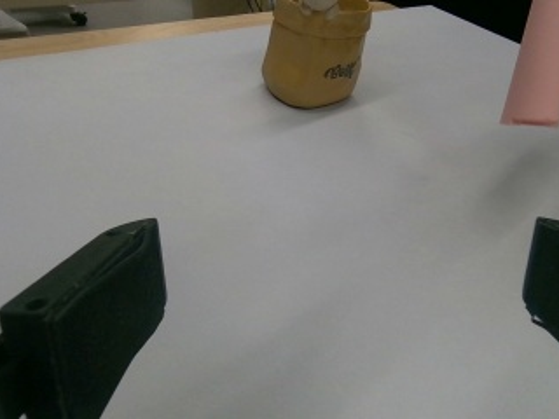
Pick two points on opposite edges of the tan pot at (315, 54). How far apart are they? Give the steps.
Actual span ≈ 7.7 cm
Edge pixels: (269, 41), (361, 60)
Apparent span = sqrt((361 - 269)^2 + (60 - 41)^2) = 94 px
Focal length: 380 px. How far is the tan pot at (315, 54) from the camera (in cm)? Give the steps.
Distance = focal length * actual span / apparent span = 380 * 7.7 / 94 = 31.1 cm
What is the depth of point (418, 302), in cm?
19.4
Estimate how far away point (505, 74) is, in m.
0.447
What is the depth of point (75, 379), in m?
0.060
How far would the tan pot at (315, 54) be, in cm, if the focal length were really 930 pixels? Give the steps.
Distance = focal length * actual span / apparent span = 930 * 7.7 / 94 = 76.2 cm
